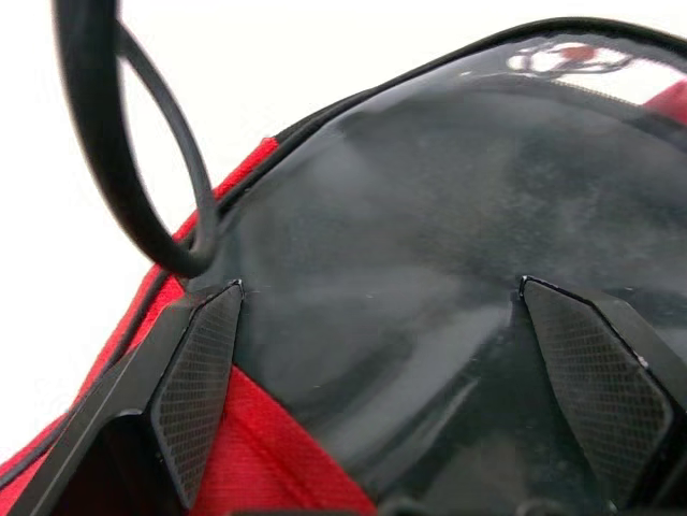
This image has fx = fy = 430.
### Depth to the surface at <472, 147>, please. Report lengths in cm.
approx. 13 centimeters

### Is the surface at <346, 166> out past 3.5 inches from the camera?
yes

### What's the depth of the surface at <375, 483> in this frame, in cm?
approx. 8 centimeters

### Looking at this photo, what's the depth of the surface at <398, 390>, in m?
approx. 0.09 meters

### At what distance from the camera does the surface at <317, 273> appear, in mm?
approx. 112 millimeters

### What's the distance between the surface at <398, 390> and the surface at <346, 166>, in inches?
approx. 3 inches

